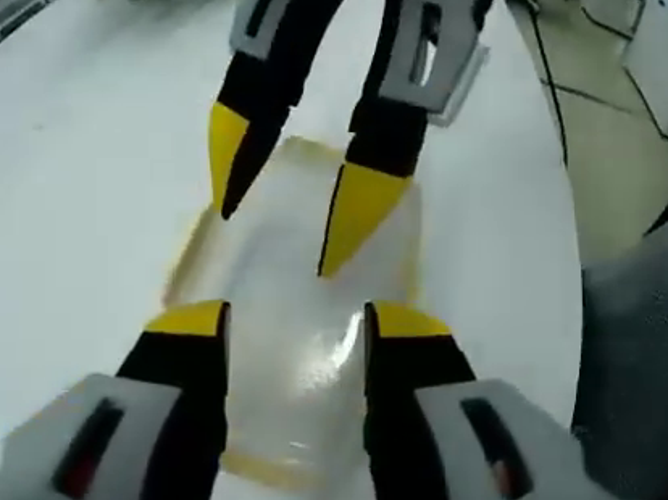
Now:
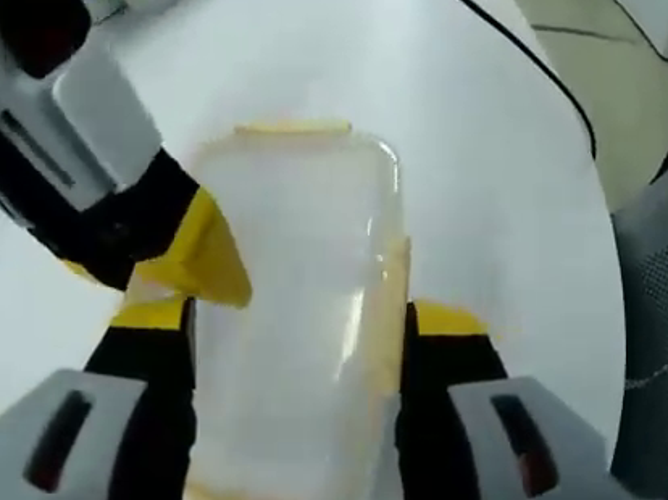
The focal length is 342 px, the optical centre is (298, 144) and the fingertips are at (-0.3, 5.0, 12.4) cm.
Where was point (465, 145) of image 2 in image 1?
[473, 188]
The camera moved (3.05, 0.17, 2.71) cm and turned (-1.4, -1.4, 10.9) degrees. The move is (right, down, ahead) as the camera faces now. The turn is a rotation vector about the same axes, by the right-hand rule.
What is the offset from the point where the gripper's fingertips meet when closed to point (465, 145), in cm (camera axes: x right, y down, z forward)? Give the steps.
Match in image 1: (473, 188)
Lens distortion: too large to triangulate
Estimated depth: about 22.9 cm
Right of the camera: about 12.2 cm
Down from the camera: about 0.1 cm
Offset = (right, down, depth) - fingertips = (12.2, 0.1, 22.9) - (-0.3, 5.0, 12.4) = (12.5, -4.9, 10.5) cm
Between the fingers? no
